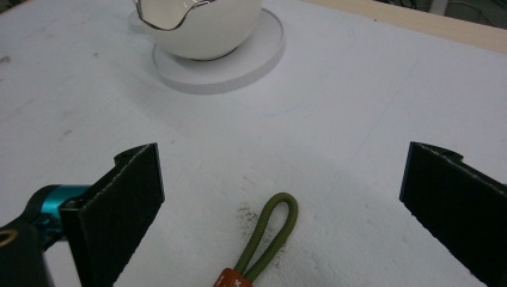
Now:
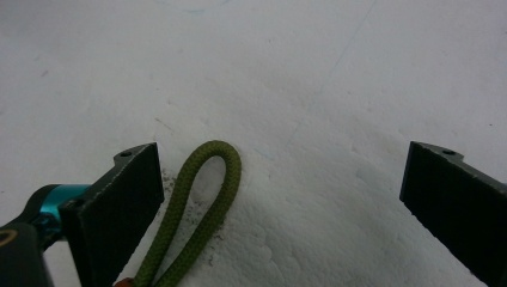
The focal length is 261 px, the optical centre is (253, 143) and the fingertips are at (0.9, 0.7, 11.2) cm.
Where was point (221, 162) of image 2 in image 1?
[286, 206]
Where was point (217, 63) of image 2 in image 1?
[281, 147]
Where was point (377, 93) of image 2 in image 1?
[380, 174]
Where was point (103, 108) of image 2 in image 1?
[209, 167]
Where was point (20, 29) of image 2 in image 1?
[158, 114]
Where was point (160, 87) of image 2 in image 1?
[246, 158]
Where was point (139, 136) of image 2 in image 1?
[232, 186]
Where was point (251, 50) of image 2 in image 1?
[303, 141]
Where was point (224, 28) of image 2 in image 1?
[286, 126]
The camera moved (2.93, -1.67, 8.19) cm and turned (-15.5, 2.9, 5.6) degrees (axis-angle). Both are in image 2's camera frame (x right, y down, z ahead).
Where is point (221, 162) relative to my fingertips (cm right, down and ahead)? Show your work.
Match in image 1: (286, 206)
Lens distortion: small
Without the rotation = (286, 206) rotated by (15.5, -2.9, -5.6) degrees = (274, 131)
Shift in x = 274 - 221 = 53 px
Pixels from centre = 274 - 253 = 21 px
Depth = (focal length × move right - pixels from centre × move ahead) / shift = (261 × 2.93 - 21 × 8.19) / 53 = (764.73 - 171.99) / 53 = 592.74 / 53 = 11.2 cm
Right of the camera = (x - centre x) × depth / focal length = (221 - 253) × 11.2 / 261 = -1.4 cm
Down from the camera = (y - centre y) × depth / focal length = (162 - 143) × 11.2 / 261 = 0.8 cm
From the fingertips = (right, down, depth) - fingertips = (-1.4, 0.8, 11.2) - (0.9, 0.7, 11.2) = (-2.3, 0.1, 0.0) cm
Between the fingers? maybe
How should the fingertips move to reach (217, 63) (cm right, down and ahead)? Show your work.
Match in image 1: (281, 147)
Lens distortion: small
Without the rotation = (281, 147) rotated by (15.5, -2.9, -5.6) degrees = (265, 73)
Shift in x = 265 - 217 = 48 px
Pixels from centre = 265 - 253 = 12 px
Depth = (focal length × move right - pixels from centre × move ahead) / shift = (261 × 2.93 - 12 × 8.19) / 48 = (764.73 - 98.28) / 48 = 666.45 / 48 = 13.9 cm
Right of the camera = (x - centre x) × depth / focal length = (217 - 253) × 13.9 / 261 = -1.9 cm
Down from the camera = (y - centre y) × depth / focal length = (63 - 143) × 13.9 / 261 = -4.3 cm
From the fingertips = (right, down, depth) - fingertips = (-1.9, -4.3, 13.9) - (0.9, 0.7, 11.2) = (-2.8, -5.0, 2.7) cm
Between the fingers? no
